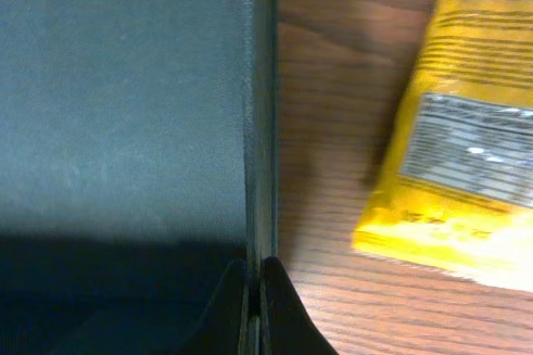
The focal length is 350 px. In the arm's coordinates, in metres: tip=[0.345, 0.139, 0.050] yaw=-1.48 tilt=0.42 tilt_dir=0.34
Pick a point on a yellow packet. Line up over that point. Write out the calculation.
Yellow packet: at (482, 212)
Going straight down, the gripper lands at: (264, 234)
Error right in the picture ≈ 0.073 m
Error up in the picture ≈ 0.017 m
Picture right, in the arm's axes = (cos(yaw), sin(yaw)) = (cos(-1.48), sin(-1.48)) = (0.091, -0.996)
Picture up, in the arm's axes = (-sin(yaw), cos(yaw)) = (0.996, 0.091)
Move = error right × picture right + error up × picture up = 0.073 × (0.091, -0.996) + 0.017 × (0.996, 0.091) = (0.024, -0.071) m
New position = tip + move = (0.345, 0.139) + (0.024, -0.071) = (0.369, 0.068) m
Length of the move = √(0.024² + (-0.071)²) = 0.075 m
Lined up before the move (within 0.02 m)? 0.075 ≥ 0.02, so no
